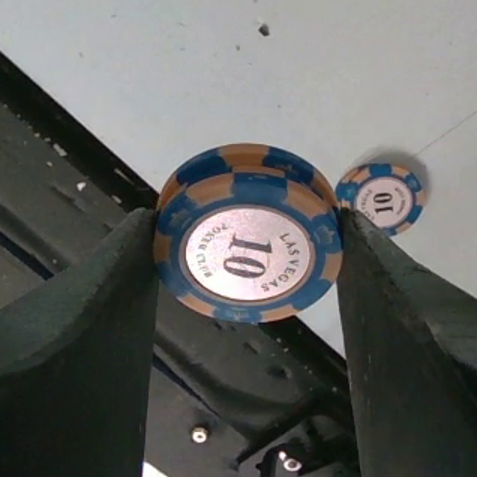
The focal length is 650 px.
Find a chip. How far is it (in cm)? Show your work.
Location: (380, 189)
Endpoints: (348, 171), (419, 215)
Size in pixels = sqrt((419 - 348)^2 + (215 - 171)^2) = 84 px
Real size ≈ 4.3 cm
Depth = focal length * real size / size in pixels = 650 * 4.3 / 84 = 33.3 cm
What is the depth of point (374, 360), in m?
0.101
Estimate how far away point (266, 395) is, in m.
0.371
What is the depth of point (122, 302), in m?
0.098
